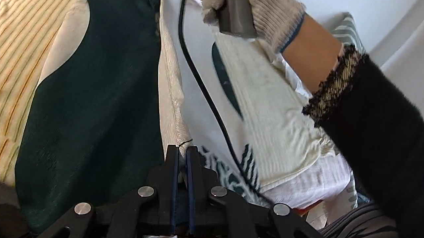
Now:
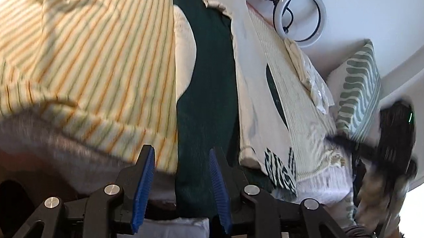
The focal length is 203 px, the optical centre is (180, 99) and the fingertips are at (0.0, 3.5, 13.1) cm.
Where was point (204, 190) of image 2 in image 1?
[47, 210]
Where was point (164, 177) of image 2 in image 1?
[8, 189]
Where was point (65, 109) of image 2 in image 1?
out of view
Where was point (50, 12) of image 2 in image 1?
out of view
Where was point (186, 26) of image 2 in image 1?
[82, 8]
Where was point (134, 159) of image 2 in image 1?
out of view
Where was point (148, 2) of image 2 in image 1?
out of view
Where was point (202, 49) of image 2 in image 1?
[96, 29]
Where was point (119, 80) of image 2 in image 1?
out of view
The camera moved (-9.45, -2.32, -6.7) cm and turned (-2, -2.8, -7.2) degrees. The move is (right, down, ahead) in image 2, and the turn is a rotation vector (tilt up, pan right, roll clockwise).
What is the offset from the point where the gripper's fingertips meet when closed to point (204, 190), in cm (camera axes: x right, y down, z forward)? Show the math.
In image 1: (47, 210)
Lens distortion: too large to triangulate
Estimated depth ≈ 15.7 cm
Right of the camera ≈ 2.1 cm
Down from the camera ≈ 7.6 cm
Offset = (right, down, depth) - fingertips = (2.1, 7.6, 15.7) - (0.0, 3.5, 13.1) = (2.1, 4.1, 2.6) cm
Between the fingers? no
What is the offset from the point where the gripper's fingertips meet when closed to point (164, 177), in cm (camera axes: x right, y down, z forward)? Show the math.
In image 1: (8, 189)
Lens distortion: too large to triangulate
Estimated depth ≈ 15.4 cm
Right of the camera ≈ -1.2 cm
Down from the camera ≈ 6.2 cm
Offset = (right, down, depth) - fingertips = (-1.2, 6.2, 15.4) - (0.0, 3.5, 13.1) = (-1.2, 2.7, 2.3) cm
Between the fingers? no
